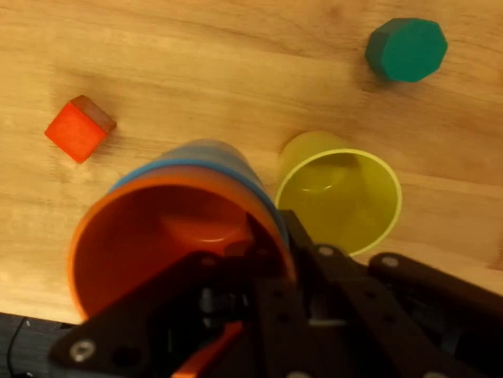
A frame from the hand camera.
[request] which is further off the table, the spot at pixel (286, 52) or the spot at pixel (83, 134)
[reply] The spot at pixel (83, 134)
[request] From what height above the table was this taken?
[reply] 30.9 centimetres
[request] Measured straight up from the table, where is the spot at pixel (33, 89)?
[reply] 0.0 centimetres
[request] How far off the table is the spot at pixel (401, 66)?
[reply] 3.7 centimetres
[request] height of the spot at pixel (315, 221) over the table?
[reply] 3.8 centimetres
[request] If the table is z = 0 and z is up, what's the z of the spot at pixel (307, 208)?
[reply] 1.8 centimetres
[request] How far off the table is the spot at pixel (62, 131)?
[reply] 2.9 centimetres
